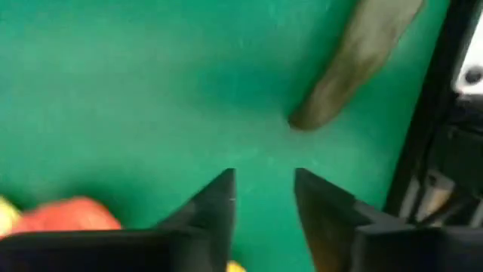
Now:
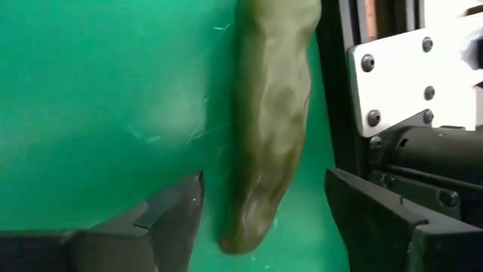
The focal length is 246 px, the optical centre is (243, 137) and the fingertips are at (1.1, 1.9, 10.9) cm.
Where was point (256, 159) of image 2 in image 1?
[342, 52]
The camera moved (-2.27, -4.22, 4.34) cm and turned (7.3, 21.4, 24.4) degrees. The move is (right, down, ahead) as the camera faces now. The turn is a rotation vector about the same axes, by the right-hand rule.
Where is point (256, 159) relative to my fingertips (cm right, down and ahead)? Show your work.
Same point in image 1: (342, 52)
Lens distortion: small
Corrected for the turn = (342, 52) rotated by (-7.3, -21.4, -24.4) degrees = (213, 77)
Shift in y = 77 - 159 = -82 px
Pixels from centre = 77 - 137 = -60 px
Depth = (focal length * move down - pixels from centre * move ahead) / shift = (246 * (-4.22) - (-60) * 4.34) / (-82) = (-1038.12 - (-260.4)) / (-82) = -777.72 / (-82) = 9.5 cm
Right of the camera = (x - centre x) * depth / focal length = (256 - 243) * 9.5 / 246 = 0.5 cm
Down from the camera = (y - centre y) * depth / focal length = (159 - 137) * 9.5 / 246 = 0.8 cm
From the fingertips = (right, down, depth) - fingertips = (0.5, 0.8, 9.5) - (1.1, 1.9, 10.9) = (-0.6, -1.1, -1.4) cm
Would the fingertips close on that exact spot? maybe
